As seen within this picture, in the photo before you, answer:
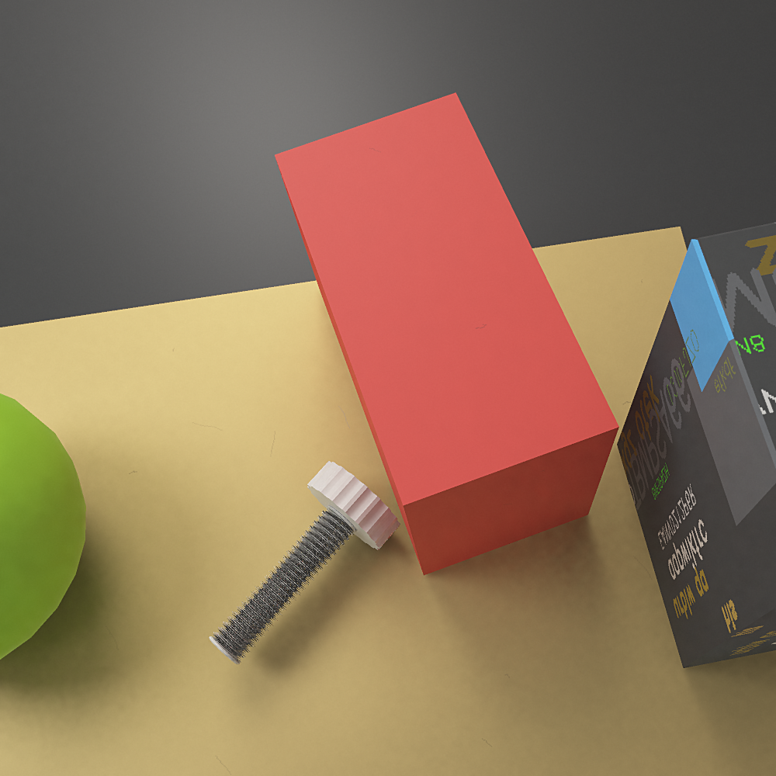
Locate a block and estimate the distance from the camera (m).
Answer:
(449, 333), 0.232 m

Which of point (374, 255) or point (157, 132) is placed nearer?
point (374, 255)

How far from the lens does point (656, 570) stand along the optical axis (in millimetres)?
274

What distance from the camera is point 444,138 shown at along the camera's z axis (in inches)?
10.07

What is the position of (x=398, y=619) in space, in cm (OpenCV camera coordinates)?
(0.3, 6.9, 27.9)

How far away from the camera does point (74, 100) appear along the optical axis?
14.72 inches

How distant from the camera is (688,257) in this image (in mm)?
189

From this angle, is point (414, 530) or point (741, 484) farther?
point (414, 530)

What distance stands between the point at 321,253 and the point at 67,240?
14.5cm

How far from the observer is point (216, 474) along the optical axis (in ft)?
0.995

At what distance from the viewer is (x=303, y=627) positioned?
0.281 m

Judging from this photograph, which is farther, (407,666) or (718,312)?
(407,666)

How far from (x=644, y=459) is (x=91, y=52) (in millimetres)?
277

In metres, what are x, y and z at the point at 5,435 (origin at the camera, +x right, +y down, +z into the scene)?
(-0.101, 0.013, 0.248)

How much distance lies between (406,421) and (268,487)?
0.090 metres

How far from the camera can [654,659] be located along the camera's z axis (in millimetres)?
268

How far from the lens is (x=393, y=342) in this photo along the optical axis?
232 millimetres

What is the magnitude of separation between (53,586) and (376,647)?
0.093 m
